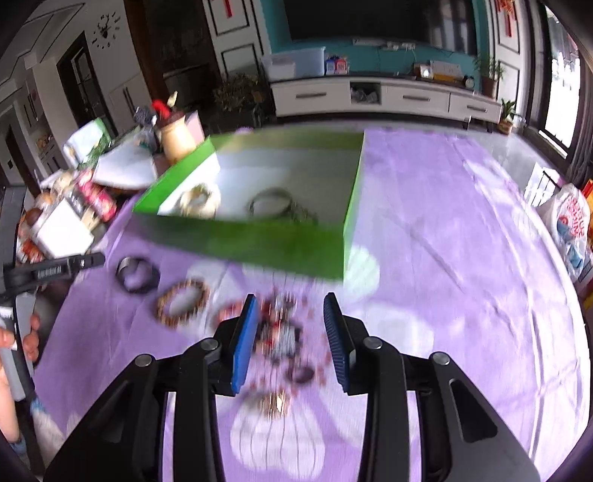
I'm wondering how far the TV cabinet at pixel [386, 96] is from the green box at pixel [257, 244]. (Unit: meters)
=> As the crow flies, the green box at pixel [257, 244] to the TV cabinet at pixel [386, 96] is 1.802 meters.
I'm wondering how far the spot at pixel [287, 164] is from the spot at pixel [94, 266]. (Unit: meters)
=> As the crow flies, the spot at pixel [94, 266] to the spot at pixel [287, 164] is 0.323 meters.
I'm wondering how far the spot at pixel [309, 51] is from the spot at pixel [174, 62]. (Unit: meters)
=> As the crow flies, the spot at pixel [174, 62] to the spot at pixel [309, 51] is 3.002 meters.
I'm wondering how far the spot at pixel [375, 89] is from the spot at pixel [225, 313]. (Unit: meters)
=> As the crow flies, the spot at pixel [225, 313] to the spot at pixel [375, 89] is 1.918 meters.
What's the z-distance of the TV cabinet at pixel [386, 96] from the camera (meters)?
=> The depth of the TV cabinet at pixel [386, 96] is 1.433 meters.
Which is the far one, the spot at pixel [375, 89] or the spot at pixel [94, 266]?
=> Of the pair the spot at pixel [375, 89] and the spot at pixel [94, 266], the one farther out is the spot at pixel [375, 89].
